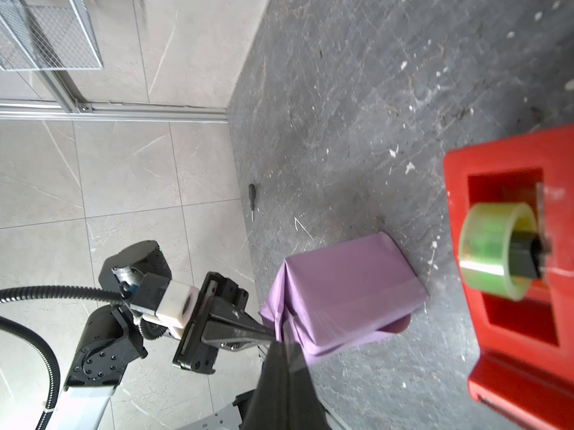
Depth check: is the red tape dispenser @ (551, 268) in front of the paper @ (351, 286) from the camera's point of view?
Yes

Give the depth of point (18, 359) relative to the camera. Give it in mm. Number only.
593

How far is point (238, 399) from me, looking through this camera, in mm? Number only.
496

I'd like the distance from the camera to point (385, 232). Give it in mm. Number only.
277

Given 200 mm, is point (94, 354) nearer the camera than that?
No

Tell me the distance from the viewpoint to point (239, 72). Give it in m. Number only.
0.675

